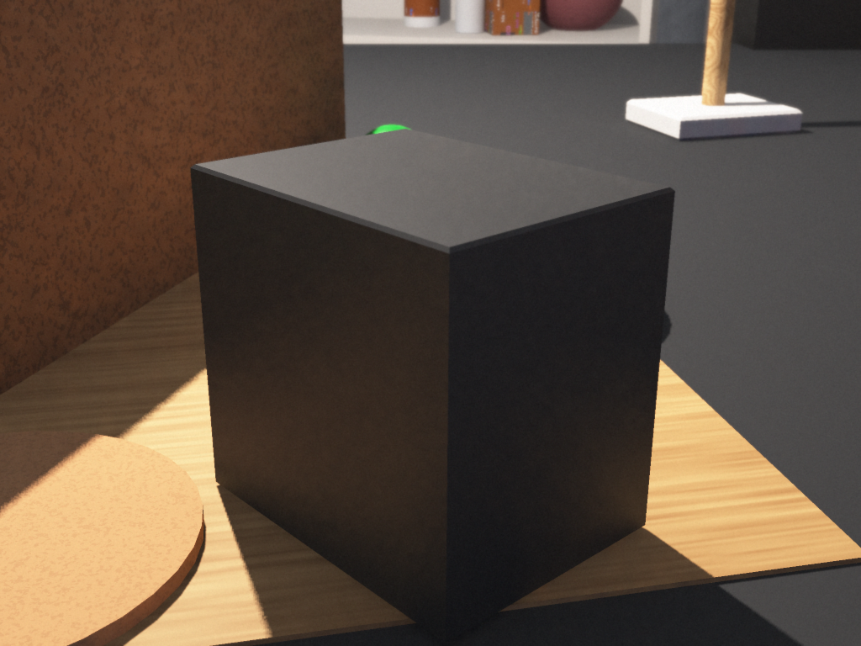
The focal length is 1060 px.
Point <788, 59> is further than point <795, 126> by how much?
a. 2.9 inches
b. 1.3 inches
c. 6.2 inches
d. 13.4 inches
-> d.
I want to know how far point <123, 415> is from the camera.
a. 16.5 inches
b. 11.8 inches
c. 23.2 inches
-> b.
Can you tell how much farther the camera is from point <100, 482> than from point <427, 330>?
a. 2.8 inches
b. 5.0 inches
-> a.
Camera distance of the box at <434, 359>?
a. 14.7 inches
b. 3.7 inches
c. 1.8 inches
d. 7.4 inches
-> d.
